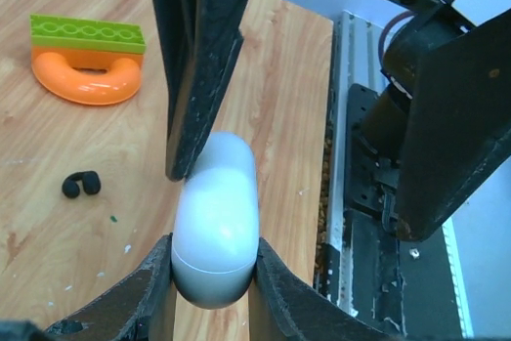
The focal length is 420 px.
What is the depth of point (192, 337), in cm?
26.5
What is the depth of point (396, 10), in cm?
63.6
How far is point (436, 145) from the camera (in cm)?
14.8
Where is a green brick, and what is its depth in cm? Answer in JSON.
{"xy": [57, 31], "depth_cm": 35.4}
